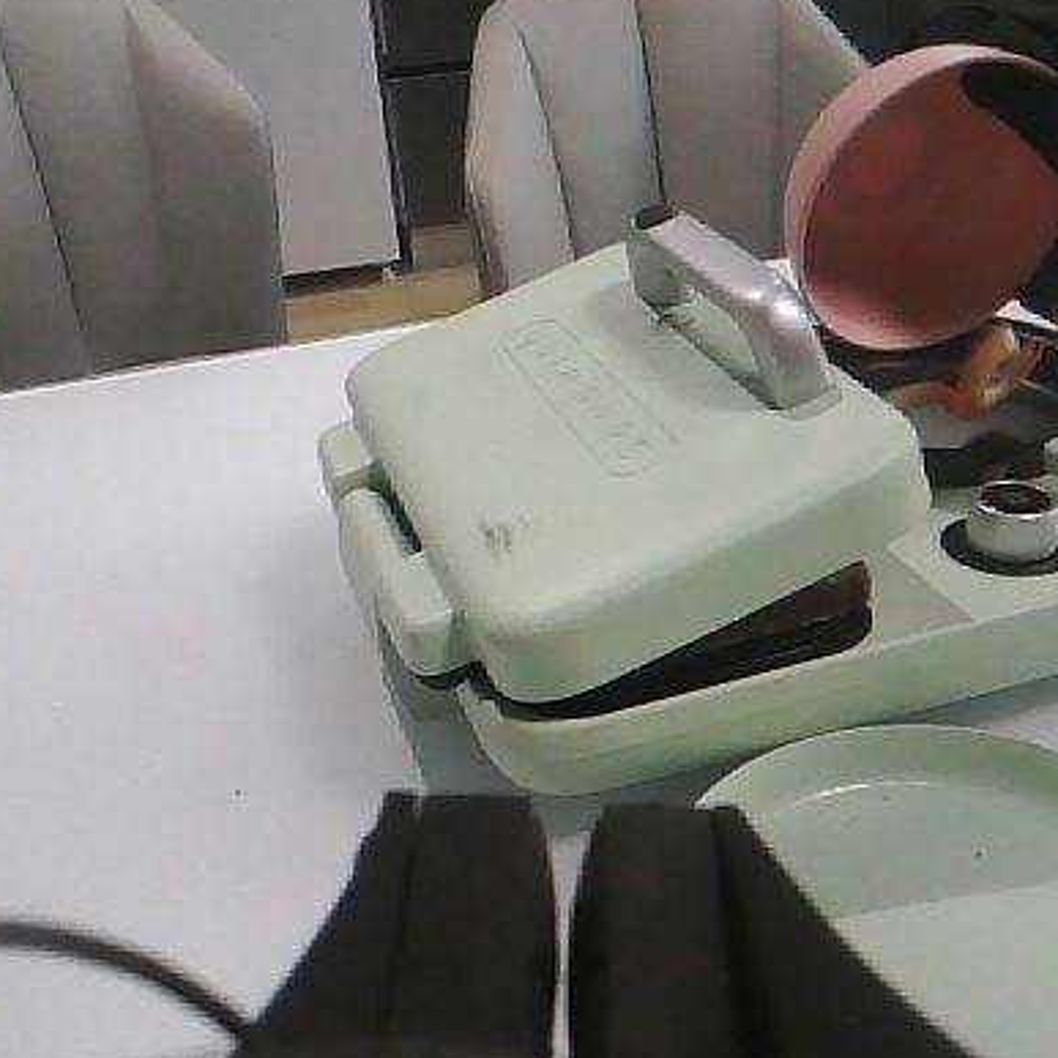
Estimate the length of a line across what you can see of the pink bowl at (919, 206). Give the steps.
Physical span ≈ 12.0 cm
Edge pixels: (901, 54), (950, 334)
Span in the image = √((950 − 901)² + (334 − 54)²) = 284 px
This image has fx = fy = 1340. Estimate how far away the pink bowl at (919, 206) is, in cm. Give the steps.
Distance = focal length × physical span ÷ span in the image = 1340 × 12.0 ÷ 284 = 56.6 cm
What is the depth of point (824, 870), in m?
0.450
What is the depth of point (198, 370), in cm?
89.7
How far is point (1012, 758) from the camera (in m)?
0.474
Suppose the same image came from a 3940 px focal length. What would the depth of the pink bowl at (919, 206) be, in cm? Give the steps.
Distance = focal length × physical span ÷ span in the image = 3940 × 12.0 ÷ 284 = 166.5 cm
